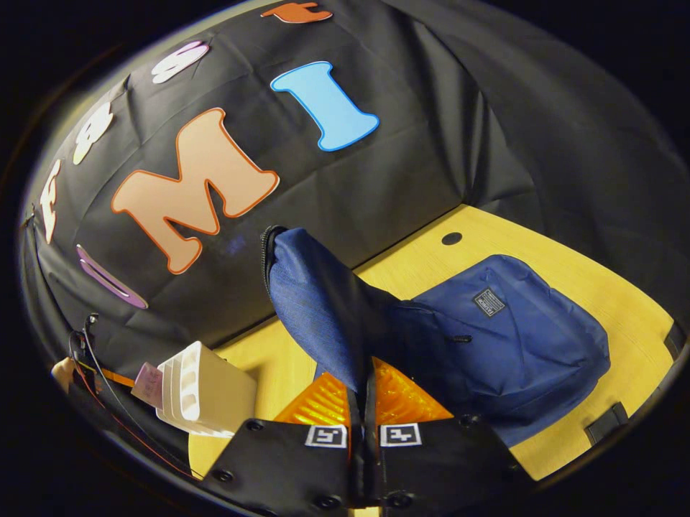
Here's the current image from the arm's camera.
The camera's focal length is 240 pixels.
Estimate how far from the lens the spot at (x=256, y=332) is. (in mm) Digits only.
626
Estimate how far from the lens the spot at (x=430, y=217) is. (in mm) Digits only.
562
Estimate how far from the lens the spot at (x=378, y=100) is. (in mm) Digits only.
434
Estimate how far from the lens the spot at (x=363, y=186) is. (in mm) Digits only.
497
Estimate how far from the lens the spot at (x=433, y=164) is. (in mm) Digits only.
494
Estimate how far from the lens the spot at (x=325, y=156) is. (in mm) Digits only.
461
